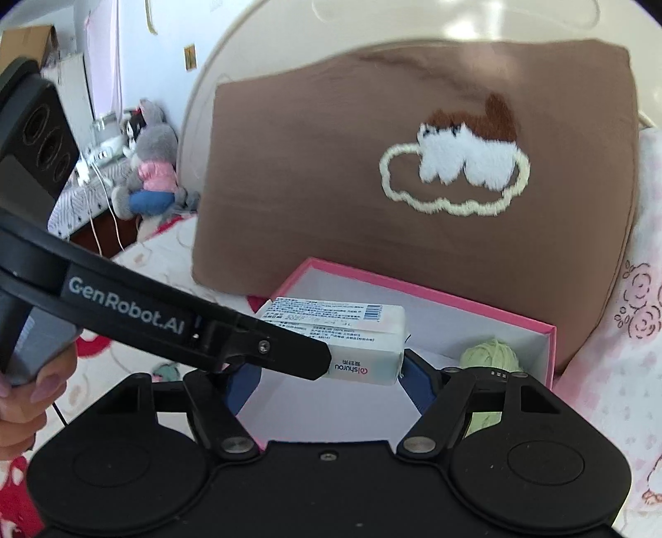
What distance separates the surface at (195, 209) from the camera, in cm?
92.4 centimetres

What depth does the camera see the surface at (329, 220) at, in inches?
13.7 inches

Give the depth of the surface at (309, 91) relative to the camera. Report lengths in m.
0.354 metres

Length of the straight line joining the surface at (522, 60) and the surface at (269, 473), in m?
0.332 metres

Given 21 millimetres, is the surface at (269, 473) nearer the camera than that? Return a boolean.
False

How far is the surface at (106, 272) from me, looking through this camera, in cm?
6.3 centimetres

